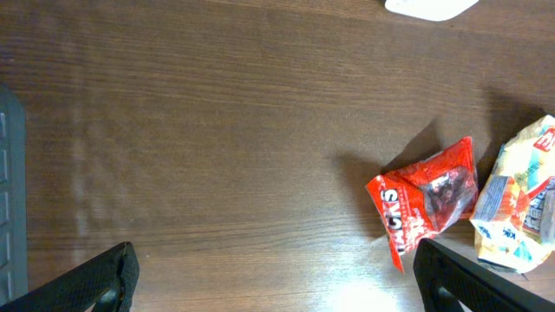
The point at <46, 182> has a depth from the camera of 11.3 inches.
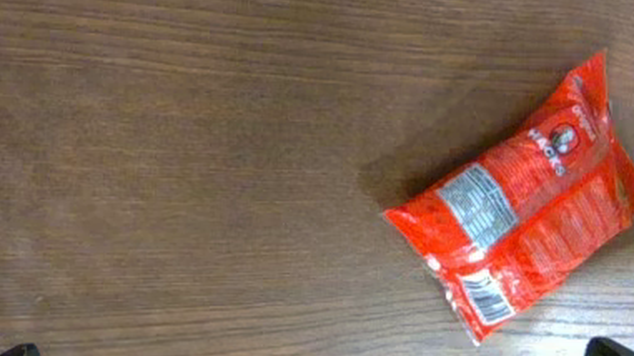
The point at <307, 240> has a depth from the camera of 13.0 inches.
